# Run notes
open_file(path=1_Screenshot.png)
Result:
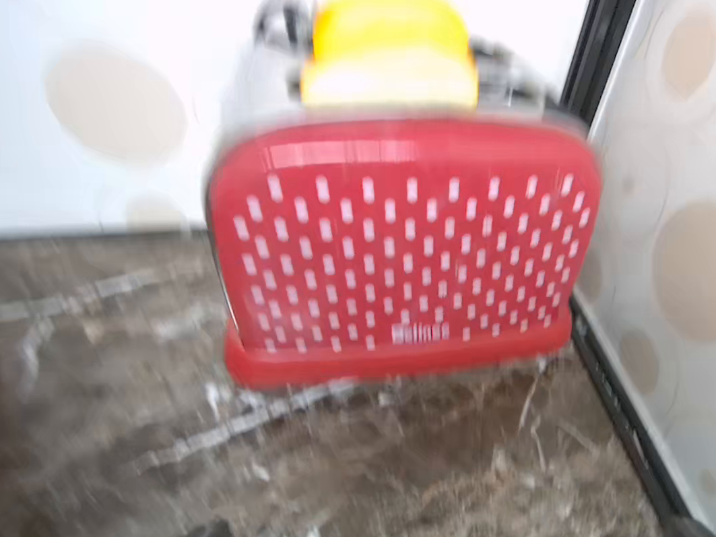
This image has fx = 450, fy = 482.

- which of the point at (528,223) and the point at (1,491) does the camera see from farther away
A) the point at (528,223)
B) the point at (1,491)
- B
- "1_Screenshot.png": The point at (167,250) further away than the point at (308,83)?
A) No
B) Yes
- B
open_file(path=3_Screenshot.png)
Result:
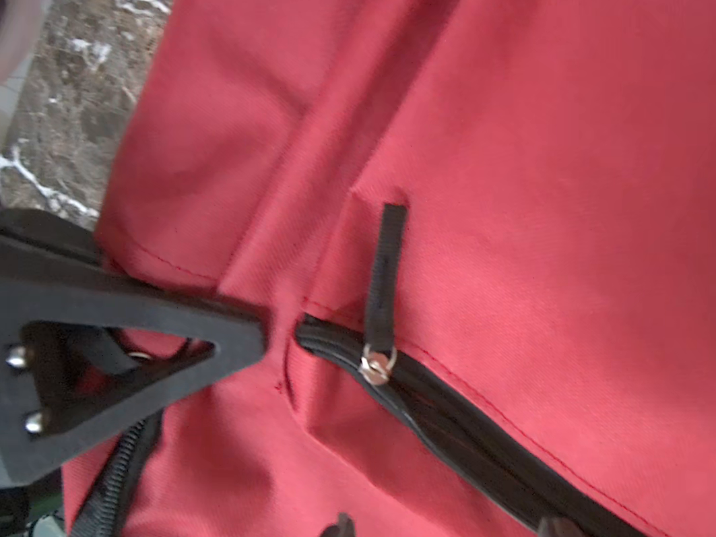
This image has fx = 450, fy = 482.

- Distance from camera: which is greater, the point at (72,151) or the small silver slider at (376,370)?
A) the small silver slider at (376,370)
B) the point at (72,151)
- B
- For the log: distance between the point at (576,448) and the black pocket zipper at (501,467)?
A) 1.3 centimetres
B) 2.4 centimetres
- B
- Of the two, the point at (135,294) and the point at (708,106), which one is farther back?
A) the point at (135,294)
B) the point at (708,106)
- A
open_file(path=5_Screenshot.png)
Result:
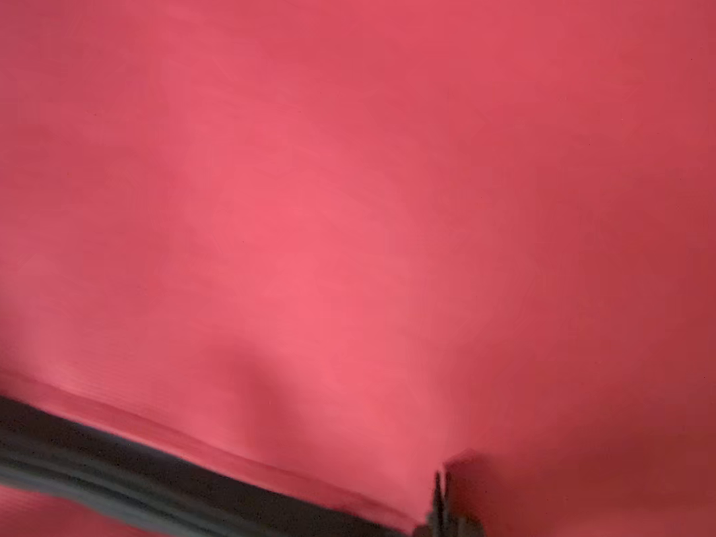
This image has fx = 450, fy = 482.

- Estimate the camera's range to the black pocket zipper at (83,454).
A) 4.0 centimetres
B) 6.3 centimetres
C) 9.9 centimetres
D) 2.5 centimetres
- C
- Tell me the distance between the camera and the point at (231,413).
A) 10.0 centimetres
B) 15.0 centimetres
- A
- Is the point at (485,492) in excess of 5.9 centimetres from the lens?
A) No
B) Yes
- B
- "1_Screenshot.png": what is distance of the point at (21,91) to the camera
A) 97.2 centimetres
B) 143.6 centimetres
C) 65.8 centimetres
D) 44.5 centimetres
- D
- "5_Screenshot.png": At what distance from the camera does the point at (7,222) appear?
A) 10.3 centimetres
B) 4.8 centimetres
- A
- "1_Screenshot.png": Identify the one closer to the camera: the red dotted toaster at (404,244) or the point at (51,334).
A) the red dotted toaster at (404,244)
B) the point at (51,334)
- A
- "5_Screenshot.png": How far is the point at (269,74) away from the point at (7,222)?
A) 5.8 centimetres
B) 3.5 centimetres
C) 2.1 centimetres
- A
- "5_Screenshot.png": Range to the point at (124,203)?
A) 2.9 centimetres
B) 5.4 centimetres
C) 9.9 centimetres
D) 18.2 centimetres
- C
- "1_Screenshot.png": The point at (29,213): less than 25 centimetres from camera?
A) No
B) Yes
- A
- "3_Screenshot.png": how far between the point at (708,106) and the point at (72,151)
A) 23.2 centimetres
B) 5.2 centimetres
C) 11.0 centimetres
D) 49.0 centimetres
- D
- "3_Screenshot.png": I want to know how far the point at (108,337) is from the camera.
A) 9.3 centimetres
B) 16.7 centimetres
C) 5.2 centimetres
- B
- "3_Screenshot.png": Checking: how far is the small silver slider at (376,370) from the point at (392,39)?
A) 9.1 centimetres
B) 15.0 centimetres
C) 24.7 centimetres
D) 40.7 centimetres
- A
